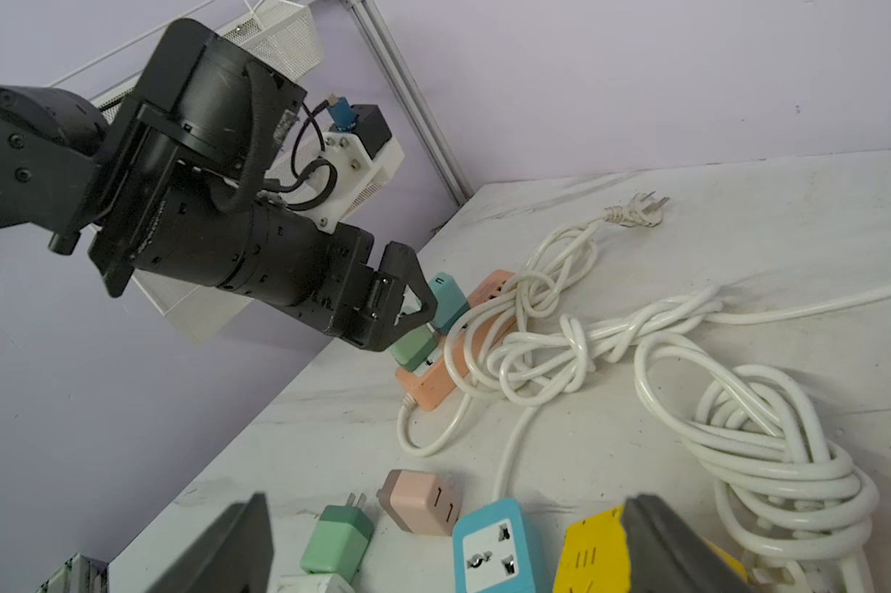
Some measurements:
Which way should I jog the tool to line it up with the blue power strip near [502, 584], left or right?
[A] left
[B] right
B
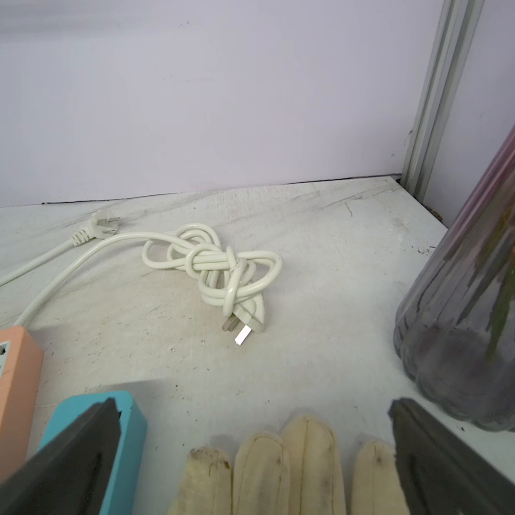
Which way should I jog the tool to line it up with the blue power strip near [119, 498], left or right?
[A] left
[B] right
A
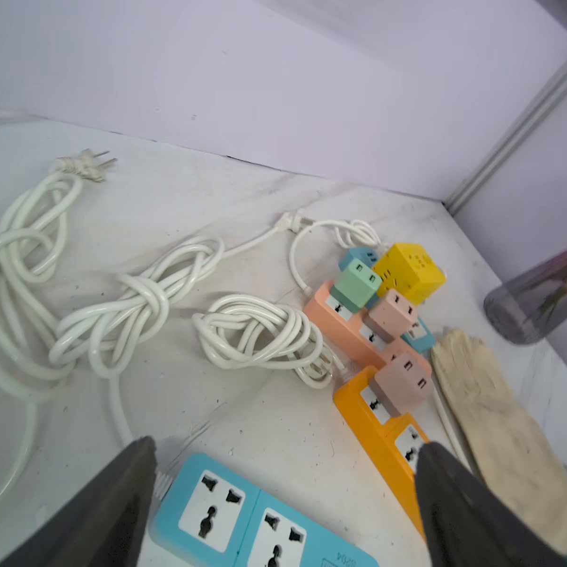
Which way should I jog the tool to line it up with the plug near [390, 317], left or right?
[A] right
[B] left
A
